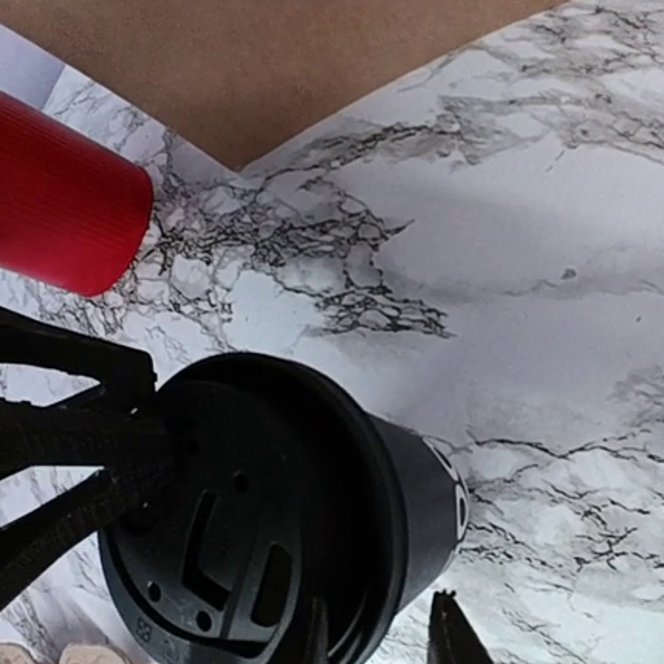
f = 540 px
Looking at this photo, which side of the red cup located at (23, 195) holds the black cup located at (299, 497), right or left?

right

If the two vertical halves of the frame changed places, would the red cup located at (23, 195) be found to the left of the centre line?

no

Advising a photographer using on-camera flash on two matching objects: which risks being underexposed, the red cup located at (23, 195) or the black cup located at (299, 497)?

the red cup

